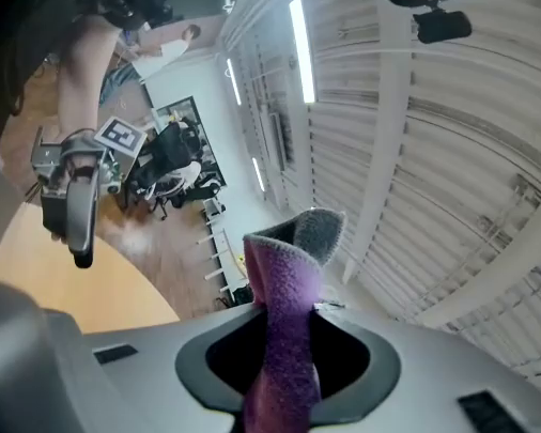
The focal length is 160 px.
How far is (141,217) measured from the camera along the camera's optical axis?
1.90 m

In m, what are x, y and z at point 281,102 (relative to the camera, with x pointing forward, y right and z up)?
(2.925, 0.182, 2.352)

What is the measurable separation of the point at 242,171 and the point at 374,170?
4.66 meters

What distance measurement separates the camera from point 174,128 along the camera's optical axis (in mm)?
1422

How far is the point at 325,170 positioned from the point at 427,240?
200.9 cm

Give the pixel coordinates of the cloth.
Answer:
[282,350]

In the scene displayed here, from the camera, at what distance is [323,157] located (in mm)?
2707

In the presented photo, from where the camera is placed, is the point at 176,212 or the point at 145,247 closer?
the point at 145,247

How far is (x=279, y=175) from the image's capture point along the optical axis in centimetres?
496.4

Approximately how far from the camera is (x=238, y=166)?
17.700ft

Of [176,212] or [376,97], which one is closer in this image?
[376,97]

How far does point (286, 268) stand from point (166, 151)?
6.130 feet

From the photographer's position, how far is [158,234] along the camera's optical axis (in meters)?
2.20

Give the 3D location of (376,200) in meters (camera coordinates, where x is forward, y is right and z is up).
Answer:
(1.787, 1.348, 0.216)

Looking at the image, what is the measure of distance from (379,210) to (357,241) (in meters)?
0.64

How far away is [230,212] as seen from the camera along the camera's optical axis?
581.1 cm

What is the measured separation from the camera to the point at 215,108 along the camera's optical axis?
4147 millimetres

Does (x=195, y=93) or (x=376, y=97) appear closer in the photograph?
(x=376, y=97)
